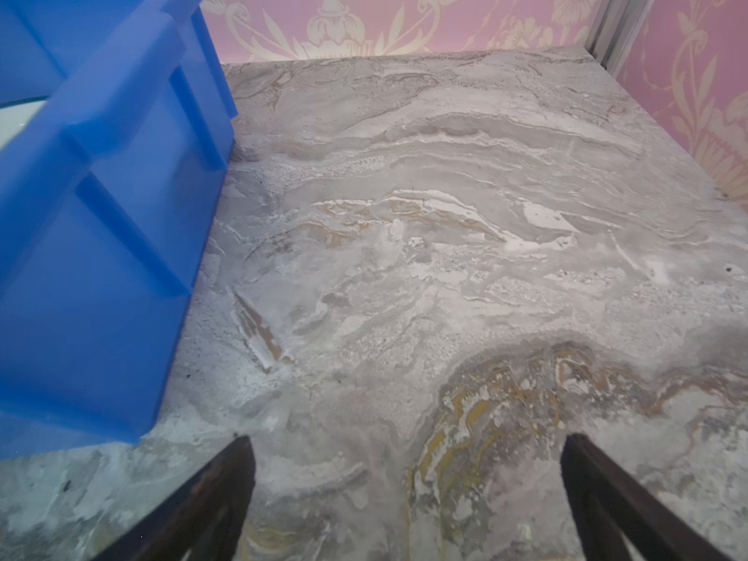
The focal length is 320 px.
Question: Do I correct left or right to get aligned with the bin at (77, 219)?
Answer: Left

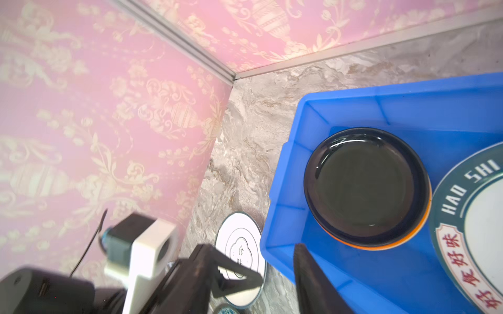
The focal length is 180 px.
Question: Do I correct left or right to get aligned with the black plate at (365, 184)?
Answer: Right

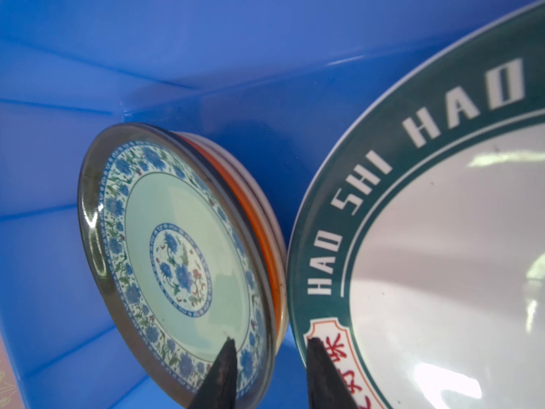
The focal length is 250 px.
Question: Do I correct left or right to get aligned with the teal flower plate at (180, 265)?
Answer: Left

